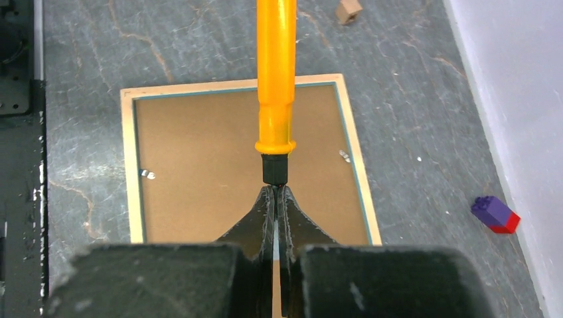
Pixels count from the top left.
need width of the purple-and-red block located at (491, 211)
Side to side, the width of the purple-and-red block located at (491, 211) is about 4 centimetres.
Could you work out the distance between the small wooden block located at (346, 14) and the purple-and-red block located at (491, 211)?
The purple-and-red block located at (491, 211) lies at a distance from the small wooden block located at (346, 14) of about 40 centimetres.
